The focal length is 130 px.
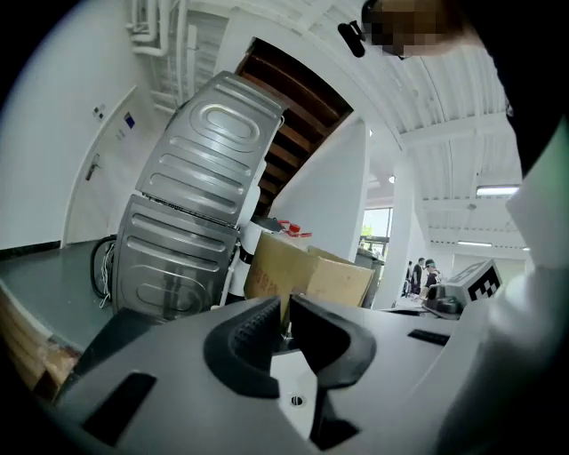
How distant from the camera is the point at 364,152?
1.062 m

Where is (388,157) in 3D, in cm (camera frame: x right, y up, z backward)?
(143.2, 97.8, -144.8)

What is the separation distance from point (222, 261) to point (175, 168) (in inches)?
17.47

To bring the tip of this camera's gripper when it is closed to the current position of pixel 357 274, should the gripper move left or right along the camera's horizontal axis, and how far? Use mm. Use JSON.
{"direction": "right", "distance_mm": 352}

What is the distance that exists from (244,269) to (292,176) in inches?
54.61

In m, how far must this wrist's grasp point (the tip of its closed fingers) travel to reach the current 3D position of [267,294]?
0.571

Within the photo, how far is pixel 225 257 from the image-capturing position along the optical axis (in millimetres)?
558

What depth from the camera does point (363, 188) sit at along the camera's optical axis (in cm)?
101.0

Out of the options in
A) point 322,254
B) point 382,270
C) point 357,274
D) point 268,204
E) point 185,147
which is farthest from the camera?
point 268,204

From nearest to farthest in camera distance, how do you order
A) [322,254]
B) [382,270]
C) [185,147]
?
1. [185,147]
2. [322,254]
3. [382,270]

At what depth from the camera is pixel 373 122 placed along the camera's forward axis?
107.3cm

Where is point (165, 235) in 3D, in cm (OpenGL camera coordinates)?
(-47.1, -2.9, -43.1)

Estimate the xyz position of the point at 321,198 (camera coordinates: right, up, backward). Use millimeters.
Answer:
(393, 323, -1394)

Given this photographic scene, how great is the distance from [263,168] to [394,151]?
1.744 m

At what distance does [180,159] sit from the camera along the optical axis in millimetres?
434

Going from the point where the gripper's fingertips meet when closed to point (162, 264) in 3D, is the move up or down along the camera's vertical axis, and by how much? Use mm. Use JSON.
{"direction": "down", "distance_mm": 91}

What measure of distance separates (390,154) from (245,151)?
188.1cm

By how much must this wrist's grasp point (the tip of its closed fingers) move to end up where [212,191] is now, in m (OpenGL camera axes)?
(-0.311, 0.211, -0.408)

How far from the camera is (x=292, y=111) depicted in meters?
1.183

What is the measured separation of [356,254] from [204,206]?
4.021ft

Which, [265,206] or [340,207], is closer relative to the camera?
[340,207]

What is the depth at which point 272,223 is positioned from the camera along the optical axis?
1.348 metres

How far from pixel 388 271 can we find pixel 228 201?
1.729 m

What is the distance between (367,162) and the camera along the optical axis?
1.062 meters

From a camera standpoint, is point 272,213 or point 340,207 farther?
point 272,213

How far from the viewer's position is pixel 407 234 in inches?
47.90

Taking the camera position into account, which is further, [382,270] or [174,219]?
[382,270]
